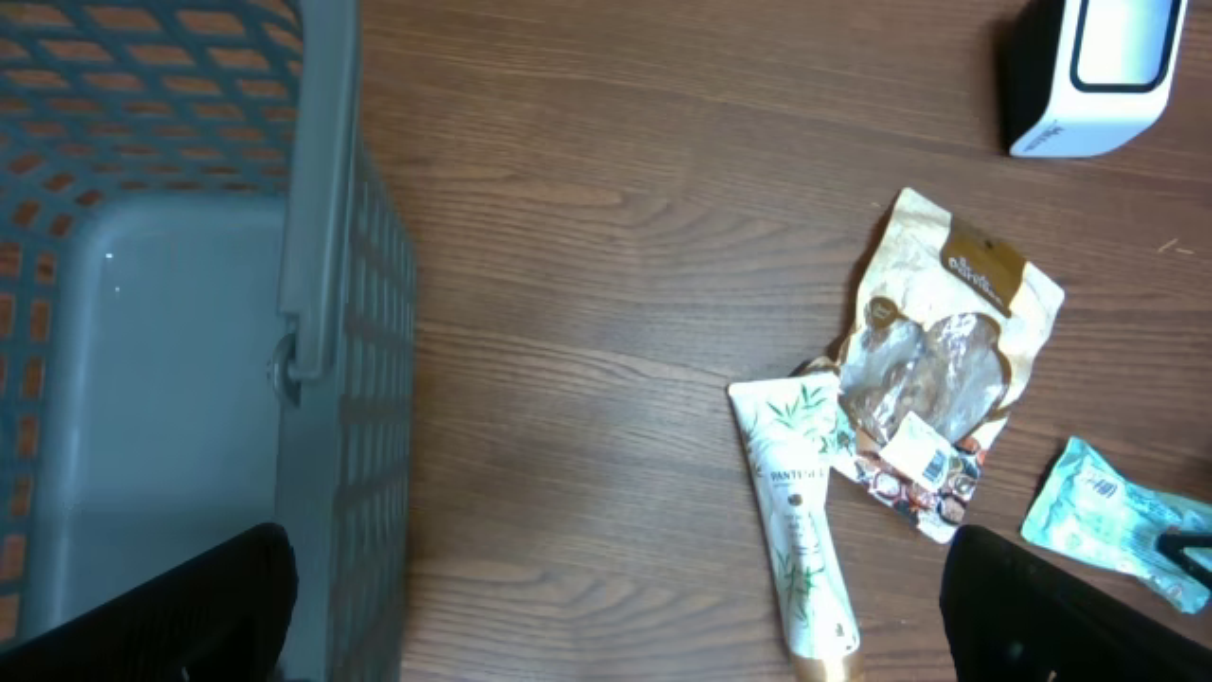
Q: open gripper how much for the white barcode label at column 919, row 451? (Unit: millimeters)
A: 47 millimeters
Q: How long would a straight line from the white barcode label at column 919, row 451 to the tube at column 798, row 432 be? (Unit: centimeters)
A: 9.0 centimeters
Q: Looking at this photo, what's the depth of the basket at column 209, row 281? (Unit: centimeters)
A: 44.0 centimeters
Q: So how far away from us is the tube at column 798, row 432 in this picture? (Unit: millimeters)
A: 430 millimeters
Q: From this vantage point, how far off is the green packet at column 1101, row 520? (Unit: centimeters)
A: 45.6 centimeters
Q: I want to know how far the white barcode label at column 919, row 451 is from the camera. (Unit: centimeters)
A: 43.5 centimeters
